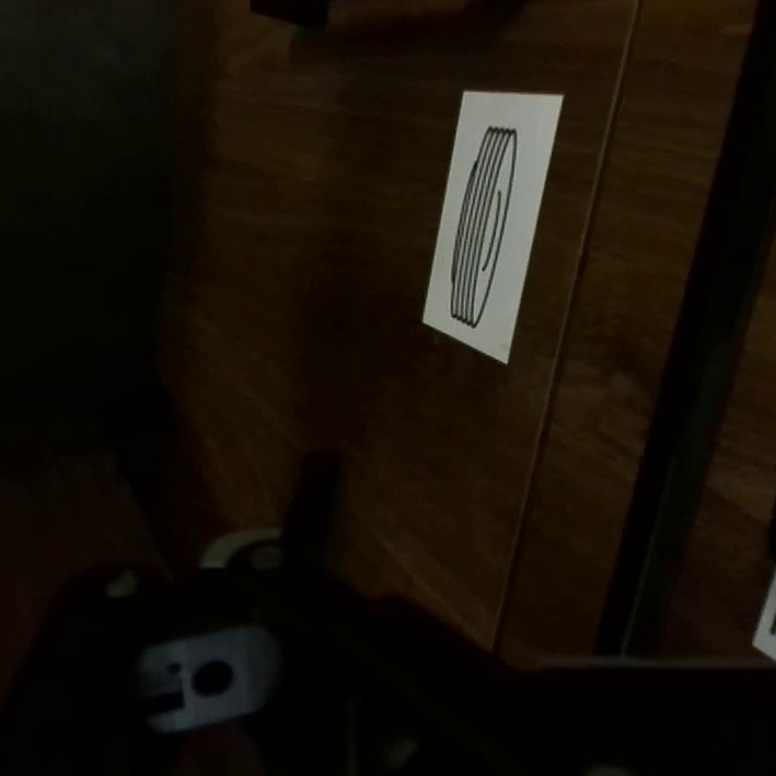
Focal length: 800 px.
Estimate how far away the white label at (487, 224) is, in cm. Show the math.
Actual span ≈ 9.4 cm
Endpoints: (465, 342), (513, 93)
Span in pixels = √((513 − 465)² + (342 − 93)²) = 254 px
Distance from the camera = focal length × actual span ÷ span in pixels = 800 × 9.4 ÷ 254 = 29.6 cm
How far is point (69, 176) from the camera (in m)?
0.754
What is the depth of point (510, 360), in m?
0.292
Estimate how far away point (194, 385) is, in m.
0.655
